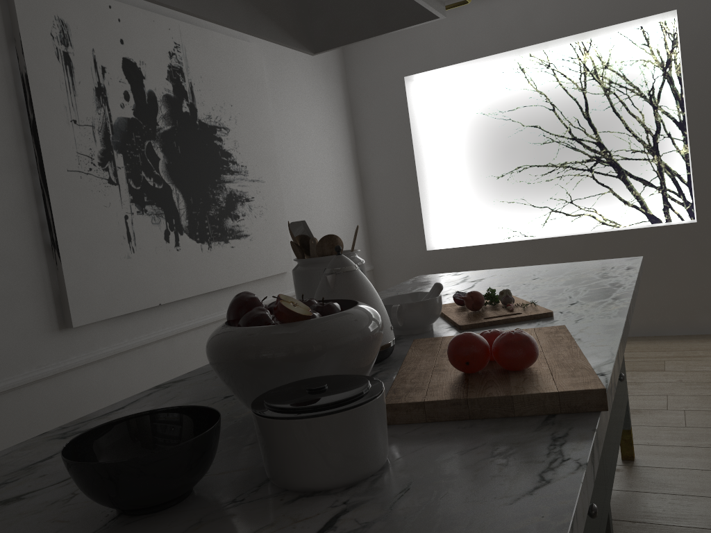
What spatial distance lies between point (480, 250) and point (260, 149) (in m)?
1.75

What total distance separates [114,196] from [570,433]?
7.35 ft

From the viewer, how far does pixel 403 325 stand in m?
1.41

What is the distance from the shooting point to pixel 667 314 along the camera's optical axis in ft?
12.6

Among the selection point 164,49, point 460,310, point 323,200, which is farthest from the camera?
point 323,200

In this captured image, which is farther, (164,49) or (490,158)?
(490,158)

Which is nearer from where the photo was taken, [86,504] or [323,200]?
[86,504]

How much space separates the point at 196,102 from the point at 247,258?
2.73ft

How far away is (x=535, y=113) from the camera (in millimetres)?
4434

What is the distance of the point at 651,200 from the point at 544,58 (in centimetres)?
124

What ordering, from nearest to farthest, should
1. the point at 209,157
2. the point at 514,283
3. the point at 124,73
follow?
1. the point at 514,283
2. the point at 124,73
3. the point at 209,157

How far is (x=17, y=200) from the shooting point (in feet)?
7.20

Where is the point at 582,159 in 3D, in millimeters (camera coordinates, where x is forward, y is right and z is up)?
(4338, 1597, 756)

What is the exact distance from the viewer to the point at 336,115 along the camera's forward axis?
14.5 ft

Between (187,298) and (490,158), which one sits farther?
(490,158)

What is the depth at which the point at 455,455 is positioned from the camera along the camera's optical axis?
0.71 meters

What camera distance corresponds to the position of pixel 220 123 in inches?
125

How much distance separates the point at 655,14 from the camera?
144 inches

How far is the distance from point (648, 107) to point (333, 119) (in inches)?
83.7

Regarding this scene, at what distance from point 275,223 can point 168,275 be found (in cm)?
92

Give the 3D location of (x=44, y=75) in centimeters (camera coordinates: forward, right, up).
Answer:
(229, -116, 71)

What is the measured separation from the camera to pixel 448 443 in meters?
0.75

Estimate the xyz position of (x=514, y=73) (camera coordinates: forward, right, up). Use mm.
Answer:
(4463, 1150, 1397)
